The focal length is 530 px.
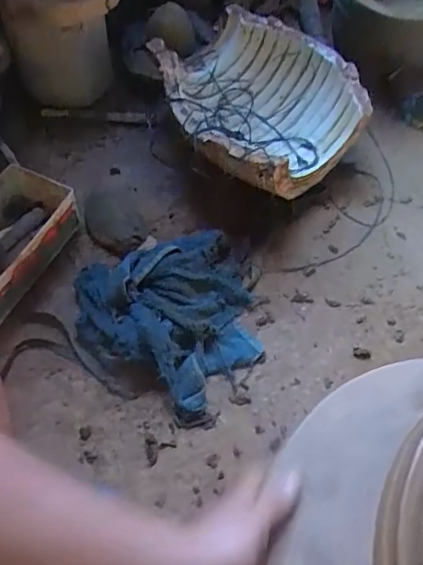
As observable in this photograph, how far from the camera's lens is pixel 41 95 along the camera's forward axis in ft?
3.48

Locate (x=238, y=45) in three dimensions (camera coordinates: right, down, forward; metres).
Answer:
(0.050, -0.431, 0.957)

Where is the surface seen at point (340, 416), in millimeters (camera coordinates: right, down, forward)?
(120, 125, 501)

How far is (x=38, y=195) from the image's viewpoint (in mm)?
853

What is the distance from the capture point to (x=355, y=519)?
467 mm

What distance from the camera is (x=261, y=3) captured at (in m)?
1.13

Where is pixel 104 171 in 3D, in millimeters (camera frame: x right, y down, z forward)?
(-191, -197, 947)

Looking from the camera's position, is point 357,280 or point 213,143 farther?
point 357,280

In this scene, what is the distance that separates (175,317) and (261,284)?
15.6 centimetres

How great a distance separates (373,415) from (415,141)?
71.0cm

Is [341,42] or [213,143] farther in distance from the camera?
[341,42]

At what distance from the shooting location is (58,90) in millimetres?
1058

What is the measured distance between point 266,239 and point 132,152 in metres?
0.29

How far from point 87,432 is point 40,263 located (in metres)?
0.27

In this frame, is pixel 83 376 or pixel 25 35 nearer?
pixel 83 376

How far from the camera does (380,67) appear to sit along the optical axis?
1063 millimetres

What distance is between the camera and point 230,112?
0.97 m

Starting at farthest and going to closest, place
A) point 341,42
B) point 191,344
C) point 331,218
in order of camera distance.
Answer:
point 341,42 > point 331,218 > point 191,344

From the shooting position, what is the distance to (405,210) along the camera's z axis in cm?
96.0

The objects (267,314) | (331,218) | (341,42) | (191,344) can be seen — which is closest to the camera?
(191,344)

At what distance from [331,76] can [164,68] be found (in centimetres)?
29.5

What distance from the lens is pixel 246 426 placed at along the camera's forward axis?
76.5 cm

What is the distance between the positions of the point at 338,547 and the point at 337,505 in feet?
0.11
